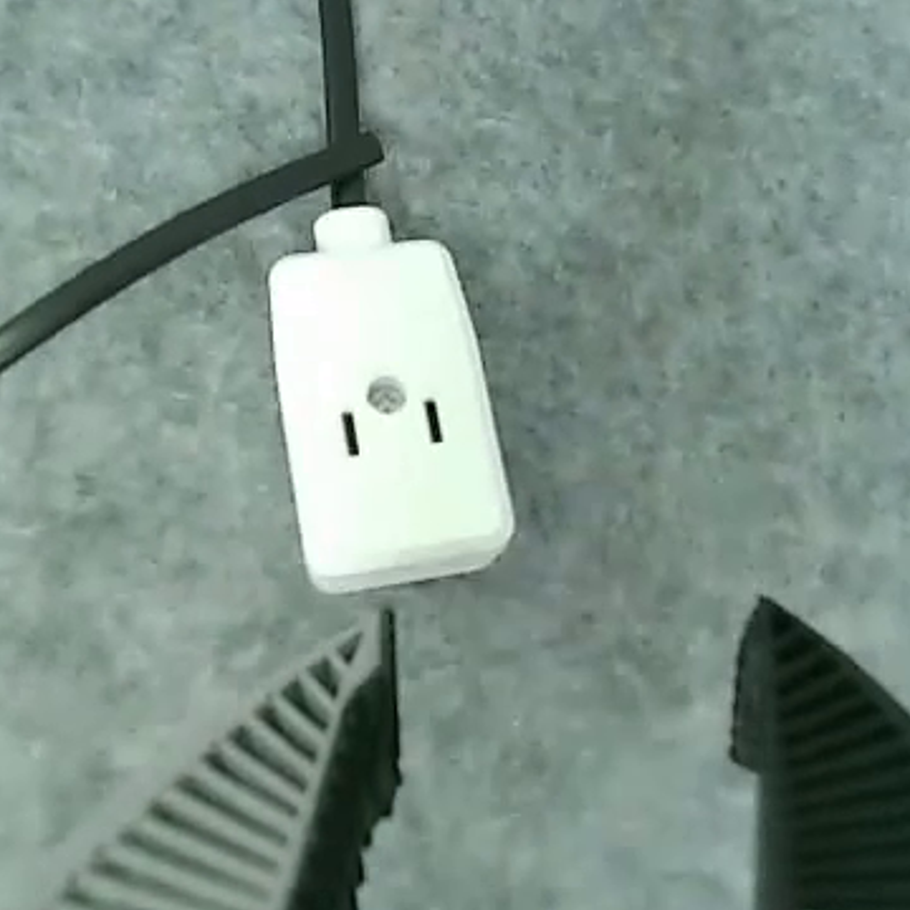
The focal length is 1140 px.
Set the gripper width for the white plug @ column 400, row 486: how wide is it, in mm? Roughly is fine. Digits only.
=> 29
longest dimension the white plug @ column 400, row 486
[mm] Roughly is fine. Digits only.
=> 56
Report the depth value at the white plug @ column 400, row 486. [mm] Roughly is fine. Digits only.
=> 157
